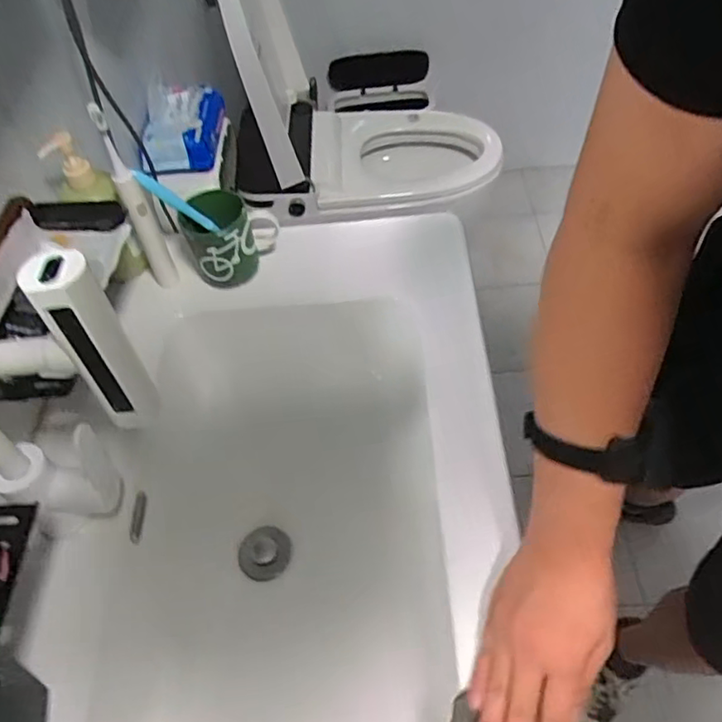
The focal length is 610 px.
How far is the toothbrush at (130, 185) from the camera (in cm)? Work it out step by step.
Edge pixels: (92, 102), (171, 287)
Real size across the view: about 22.9 cm
Size in the image = sqrt((171 - 92)^2 + (287 - 102)^2) = 201 px
Distance = focal length * real size / size in the image = 610 * 22.9 / 201 = 69.5 cm
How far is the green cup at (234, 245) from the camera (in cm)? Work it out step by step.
Edge pixels: (179, 228), (279, 228)
Real size across the view: about 12.5 cm
Size in the image = 279 - 179 = 100 px
Distance = focal length * real size / size in the image = 610 * 12.5 / 100 = 76.2 cm
